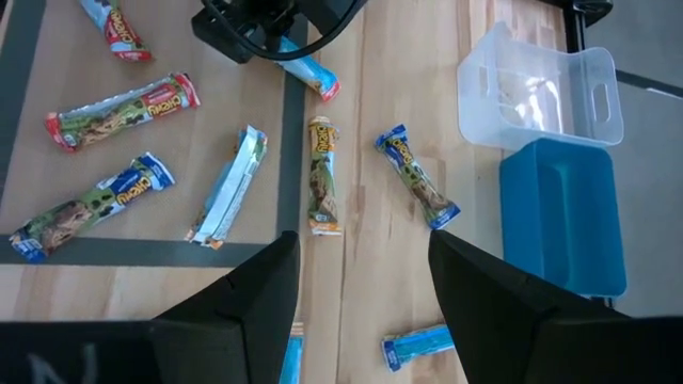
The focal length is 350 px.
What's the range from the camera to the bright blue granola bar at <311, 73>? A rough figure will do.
~39 cm
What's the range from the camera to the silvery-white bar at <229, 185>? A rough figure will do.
~34 cm
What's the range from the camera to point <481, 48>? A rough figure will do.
~43 cm
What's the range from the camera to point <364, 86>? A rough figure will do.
~43 cm
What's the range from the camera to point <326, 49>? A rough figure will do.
~43 cm
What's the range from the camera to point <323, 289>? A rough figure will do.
~37 cm
